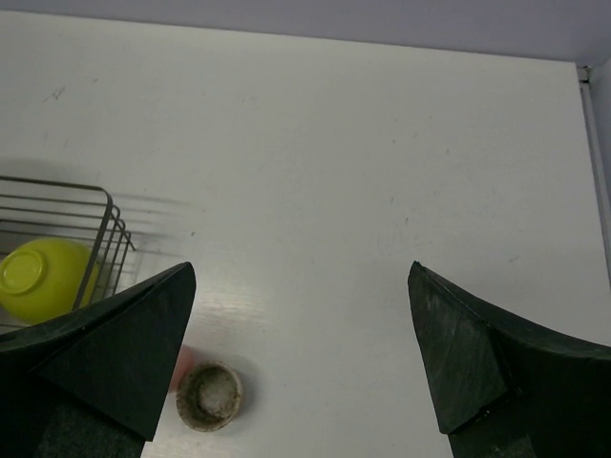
Question: Which of the image's two halves, left or right, should you print if you want the speckled cup in the print?
Answer: left

Question: Looking through the wrist camera, on which side of the gripper would you find the speckled cup: left or right?
Answer: left

Question: To approach the bowl at 43,272, should a gripper at the image's centre head right or left in the picture?
Answer: left

